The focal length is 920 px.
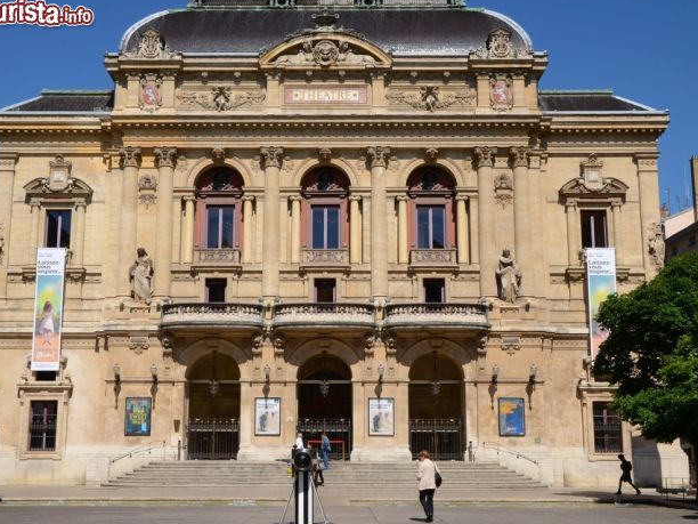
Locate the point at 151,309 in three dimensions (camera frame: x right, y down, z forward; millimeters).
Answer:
(-10623, 2572, 48939)

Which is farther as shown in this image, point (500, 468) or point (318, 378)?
point (318, 378)

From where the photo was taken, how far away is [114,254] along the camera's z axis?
5072 cm

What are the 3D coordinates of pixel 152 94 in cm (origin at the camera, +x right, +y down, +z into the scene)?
(-1108, -944, 5138)

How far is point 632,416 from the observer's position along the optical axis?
35.8 meters

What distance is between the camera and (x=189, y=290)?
50.2 metres

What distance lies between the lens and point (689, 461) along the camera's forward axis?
48538 mm

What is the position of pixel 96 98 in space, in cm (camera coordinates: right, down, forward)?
(-1524, -984, 5499)

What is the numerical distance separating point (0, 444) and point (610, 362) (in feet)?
104

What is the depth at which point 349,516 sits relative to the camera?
28558mm

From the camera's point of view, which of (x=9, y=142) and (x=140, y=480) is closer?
(x=140, y=480)

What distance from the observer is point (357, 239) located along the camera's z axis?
5086 centimetres

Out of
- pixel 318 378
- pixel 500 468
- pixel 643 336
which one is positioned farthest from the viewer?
pixel 318 378

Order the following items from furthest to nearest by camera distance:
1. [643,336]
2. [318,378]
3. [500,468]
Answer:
[318,378], [500,468], [643,336]

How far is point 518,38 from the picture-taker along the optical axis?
176 ft

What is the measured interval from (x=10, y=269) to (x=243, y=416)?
51.2ft

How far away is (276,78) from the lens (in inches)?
2032

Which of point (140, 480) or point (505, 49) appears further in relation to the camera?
point (505, 49)

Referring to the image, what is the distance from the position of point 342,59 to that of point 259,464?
2282cm

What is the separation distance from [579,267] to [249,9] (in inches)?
992

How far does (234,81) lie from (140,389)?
58.9 ft

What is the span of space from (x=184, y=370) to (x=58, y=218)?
11858 mm

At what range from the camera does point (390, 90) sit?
52.0 m
